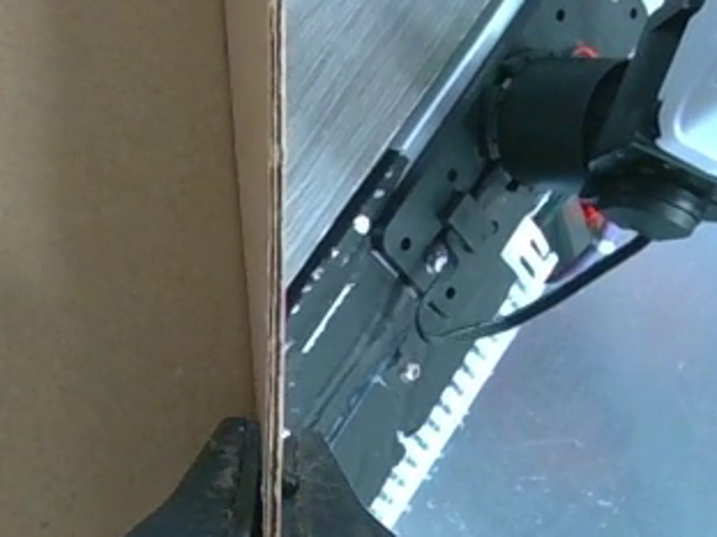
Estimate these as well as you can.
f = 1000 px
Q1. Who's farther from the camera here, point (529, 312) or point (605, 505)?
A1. Comparing point (529, 312) with point (605, 505), the object at greater depth is point (605, 505).

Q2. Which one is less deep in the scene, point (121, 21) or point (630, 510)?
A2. Point (121, 21) and point (630, 510) differ in depth, and the closer of them is point (121, 21).

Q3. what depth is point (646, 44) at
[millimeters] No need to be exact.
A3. The camera's distance to point (646, 44) comes out to 400 mm.

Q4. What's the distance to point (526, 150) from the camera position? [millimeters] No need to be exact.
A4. The z-distance from the camera to point (526, 150) is 463 mm.

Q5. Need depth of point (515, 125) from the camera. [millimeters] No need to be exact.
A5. Point (515, 125) is at a depth of 466 mm.

